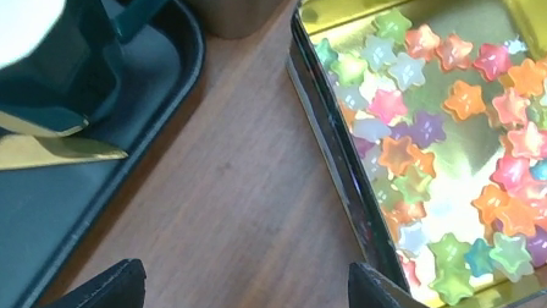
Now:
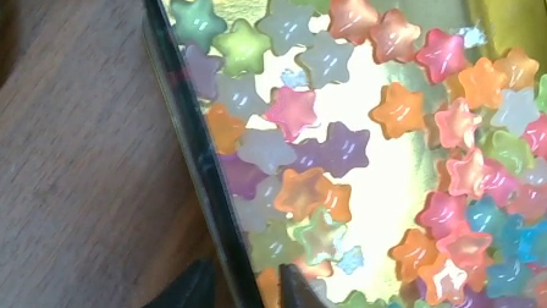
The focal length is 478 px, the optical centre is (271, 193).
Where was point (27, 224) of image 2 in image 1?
[212, 188]
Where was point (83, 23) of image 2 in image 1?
[246, 67]
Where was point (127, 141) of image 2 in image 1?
[272, 135]
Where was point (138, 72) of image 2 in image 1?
[278, 93]
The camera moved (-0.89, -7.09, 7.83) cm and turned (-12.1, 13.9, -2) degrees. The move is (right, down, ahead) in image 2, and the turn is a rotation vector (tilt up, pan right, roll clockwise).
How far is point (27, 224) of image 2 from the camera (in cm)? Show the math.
In image 1: (212, 188)
Lens distortion: small
Without the rotation = (212, 188) rotated by (12.1, -13.9, 2) degrees = (86, 77)
Parallax in y = 77 - 224 = -147 px
Pixels from centre = 77 - 193 = -116 px
Depth = (focal length * move down - pixels from centre * move ahead) / parallax = (478 * (-7.09) - (-116) * 7.83) / (-147) = (-3389.02 - (-908.28)) / (-147) = -2480.74 / (-147) = 16.9 cm
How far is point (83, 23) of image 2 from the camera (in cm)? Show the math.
In image 1: (246, 67)
Lens distortion: small
Without the rotation = (246, 67) rotated by (12.1, -13.9, 2) degrees = (125, -61)
Parallax in y = -61 - 23 = -84 px
Pixels from centre = -61 - 193 = -254 px
Depth = (focal length * move down - pixels from centre * move ahead) / parallax = (478 * (-7.09) - (-254) * 7.83) / (-84) = (-3389.02 - (-1988.82)) / (-84) = -1400.2 / (-84) = 16.7 cm
